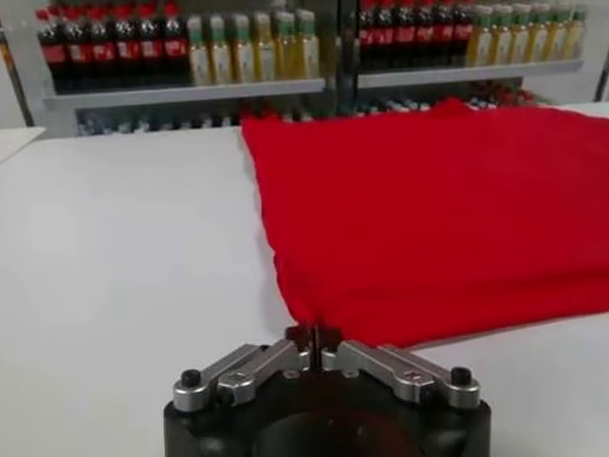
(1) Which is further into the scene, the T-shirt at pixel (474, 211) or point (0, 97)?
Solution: point (0, 97)
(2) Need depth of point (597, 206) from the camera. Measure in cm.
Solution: 37.2
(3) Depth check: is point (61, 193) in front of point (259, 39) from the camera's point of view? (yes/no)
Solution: yes
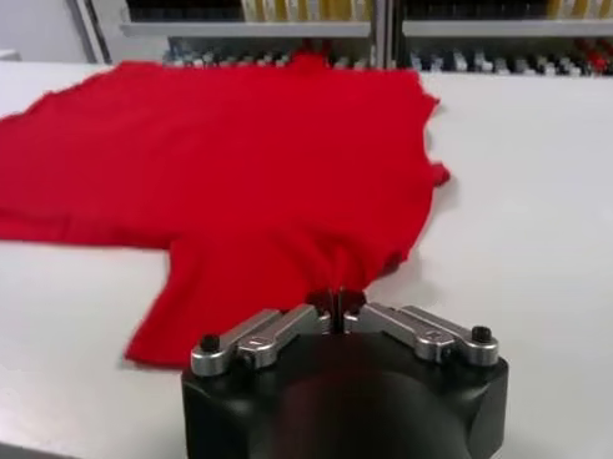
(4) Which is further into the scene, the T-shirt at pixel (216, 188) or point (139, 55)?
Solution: point (139, 55)
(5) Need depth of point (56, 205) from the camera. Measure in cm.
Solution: 37.7
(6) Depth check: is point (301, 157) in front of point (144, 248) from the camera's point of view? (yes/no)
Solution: no
